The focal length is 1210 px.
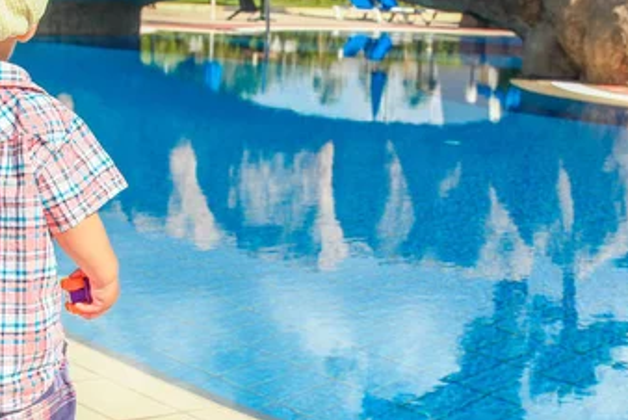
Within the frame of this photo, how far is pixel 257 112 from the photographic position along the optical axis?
50.3 feet

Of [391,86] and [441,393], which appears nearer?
[441,393]

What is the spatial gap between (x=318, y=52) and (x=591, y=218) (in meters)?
16.8

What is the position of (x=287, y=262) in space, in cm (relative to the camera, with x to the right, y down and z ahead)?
(-17, 34, 765)

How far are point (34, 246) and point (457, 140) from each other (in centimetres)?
1125

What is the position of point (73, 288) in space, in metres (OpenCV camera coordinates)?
(-0.49, 0.16, 2.48)

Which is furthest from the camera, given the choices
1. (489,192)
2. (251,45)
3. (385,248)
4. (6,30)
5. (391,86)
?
(251,45)

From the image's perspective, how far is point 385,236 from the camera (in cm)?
851

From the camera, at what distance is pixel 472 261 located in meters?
7.94

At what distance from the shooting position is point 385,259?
7863 millimetres

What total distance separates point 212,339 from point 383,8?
33.9 metres

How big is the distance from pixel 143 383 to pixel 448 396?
1.37 metres

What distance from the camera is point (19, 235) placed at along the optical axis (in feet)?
7.99

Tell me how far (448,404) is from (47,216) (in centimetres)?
318

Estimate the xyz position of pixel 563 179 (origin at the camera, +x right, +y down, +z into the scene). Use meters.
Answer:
(2.30, -0.28, 11.05)

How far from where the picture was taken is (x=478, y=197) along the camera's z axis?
10103 mm

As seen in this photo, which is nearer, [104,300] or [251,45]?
[104,300]

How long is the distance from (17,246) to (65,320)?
4024 mm

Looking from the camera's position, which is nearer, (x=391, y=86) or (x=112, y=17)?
(x=391, y=86)

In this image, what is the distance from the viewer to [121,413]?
175 inches

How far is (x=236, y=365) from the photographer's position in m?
5.65

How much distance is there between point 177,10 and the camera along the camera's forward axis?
38723 mm

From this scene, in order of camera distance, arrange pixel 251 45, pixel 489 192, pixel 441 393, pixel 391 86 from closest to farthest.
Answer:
pixel 441 393 → pixel 489 192 → pixel 391 86 → pixel 251 45
